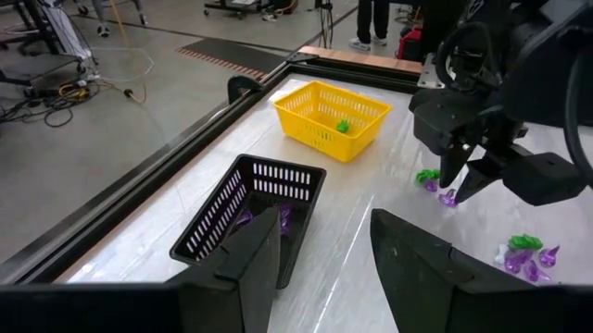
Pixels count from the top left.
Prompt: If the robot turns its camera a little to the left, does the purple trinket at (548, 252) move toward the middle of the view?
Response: No

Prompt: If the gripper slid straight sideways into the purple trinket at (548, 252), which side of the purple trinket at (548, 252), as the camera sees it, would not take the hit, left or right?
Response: Right

